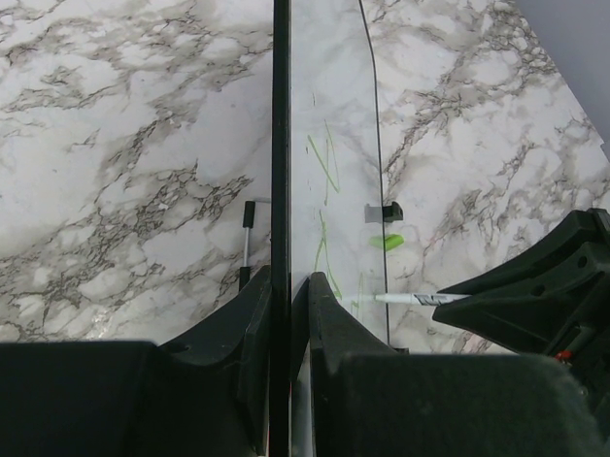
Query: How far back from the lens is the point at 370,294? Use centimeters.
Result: 29
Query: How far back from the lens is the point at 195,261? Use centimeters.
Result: 35
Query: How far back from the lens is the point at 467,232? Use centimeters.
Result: 48
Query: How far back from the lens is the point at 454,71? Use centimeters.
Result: 53
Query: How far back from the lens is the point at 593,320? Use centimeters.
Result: 24
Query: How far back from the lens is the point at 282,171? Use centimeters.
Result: 13
